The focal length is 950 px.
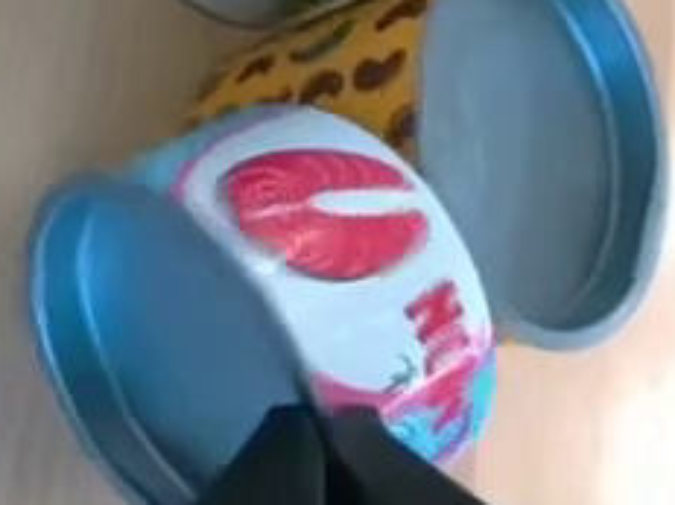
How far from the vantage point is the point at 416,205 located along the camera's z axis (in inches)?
4.54

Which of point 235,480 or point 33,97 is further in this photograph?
point 33,97

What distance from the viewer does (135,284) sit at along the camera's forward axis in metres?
0.122

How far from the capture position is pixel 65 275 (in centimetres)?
12.7

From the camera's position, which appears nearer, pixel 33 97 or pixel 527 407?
pixel 33 97

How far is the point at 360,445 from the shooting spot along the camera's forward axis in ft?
0.304

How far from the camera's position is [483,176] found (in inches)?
5.56

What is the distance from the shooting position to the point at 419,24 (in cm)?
13.2

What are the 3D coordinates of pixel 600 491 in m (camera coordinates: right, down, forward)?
(0.136, 0.126, 0.507)

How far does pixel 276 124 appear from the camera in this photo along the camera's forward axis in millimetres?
114

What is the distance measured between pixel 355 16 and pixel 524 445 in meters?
0.356

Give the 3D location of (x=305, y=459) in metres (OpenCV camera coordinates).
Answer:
(-0.003, 0.019, 0.089)

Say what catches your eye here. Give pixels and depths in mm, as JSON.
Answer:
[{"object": "toppled red-labelled can", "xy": [284, 319], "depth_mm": 99}]

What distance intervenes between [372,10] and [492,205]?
34 millimetres

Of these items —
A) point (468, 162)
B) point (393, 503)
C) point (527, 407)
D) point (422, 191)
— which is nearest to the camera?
point (393, 503)

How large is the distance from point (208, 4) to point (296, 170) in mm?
83

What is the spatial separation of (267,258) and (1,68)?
7.9cm

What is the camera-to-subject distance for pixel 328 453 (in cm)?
9.2
